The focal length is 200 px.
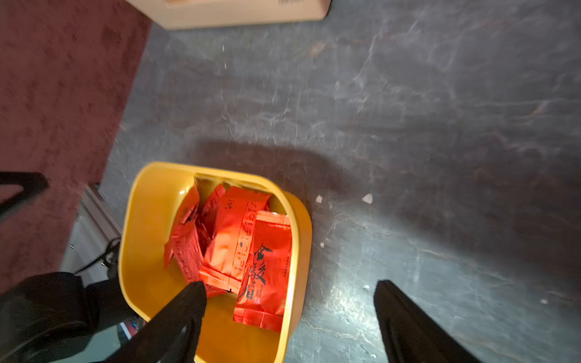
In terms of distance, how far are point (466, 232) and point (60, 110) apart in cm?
66.6

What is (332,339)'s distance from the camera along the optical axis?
198mm

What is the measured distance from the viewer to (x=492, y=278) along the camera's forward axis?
0.151m

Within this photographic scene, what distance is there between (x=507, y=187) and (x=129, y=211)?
1.278 feet

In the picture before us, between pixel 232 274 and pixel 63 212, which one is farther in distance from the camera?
pixel 63 212

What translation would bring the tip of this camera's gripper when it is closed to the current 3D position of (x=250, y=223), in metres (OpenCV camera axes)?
(-0.039, -0.007, 0.119)

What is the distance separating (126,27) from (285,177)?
0.504 metres

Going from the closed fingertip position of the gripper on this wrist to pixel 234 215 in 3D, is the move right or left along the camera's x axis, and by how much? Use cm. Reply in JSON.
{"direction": "left", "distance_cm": 5.8}

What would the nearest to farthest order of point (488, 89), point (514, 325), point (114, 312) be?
point (514, 325), point (488, 89), point (114, 312)

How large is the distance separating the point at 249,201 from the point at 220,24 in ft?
0.867

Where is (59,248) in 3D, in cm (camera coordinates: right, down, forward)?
(-53.3, 15.2, 47.5)

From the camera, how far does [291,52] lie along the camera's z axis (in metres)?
0.263

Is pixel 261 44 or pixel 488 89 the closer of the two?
pixel 488 89

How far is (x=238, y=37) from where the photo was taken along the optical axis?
313 mm

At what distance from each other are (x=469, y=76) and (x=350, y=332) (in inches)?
9.36

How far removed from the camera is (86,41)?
1.324 ft

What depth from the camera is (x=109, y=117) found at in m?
0.470

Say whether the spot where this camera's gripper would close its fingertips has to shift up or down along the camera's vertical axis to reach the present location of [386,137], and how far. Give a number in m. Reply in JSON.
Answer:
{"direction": "up", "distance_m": 0.088}

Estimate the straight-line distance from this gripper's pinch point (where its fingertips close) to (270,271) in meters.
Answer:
0.111

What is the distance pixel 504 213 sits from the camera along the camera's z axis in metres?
0.153

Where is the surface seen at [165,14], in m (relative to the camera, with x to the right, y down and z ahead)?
(-0.196, -0.246, 0.326)

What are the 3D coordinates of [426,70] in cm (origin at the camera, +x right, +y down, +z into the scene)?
(13.0, -9.5, 18.9)

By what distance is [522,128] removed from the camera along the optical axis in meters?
0.154

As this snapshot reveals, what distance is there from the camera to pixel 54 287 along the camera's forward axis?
0.240 metres

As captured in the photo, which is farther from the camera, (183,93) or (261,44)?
(183,93)

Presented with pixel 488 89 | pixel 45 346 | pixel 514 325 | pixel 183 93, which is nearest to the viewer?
pixel 514 325

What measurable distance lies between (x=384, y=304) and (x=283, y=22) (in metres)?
0.313
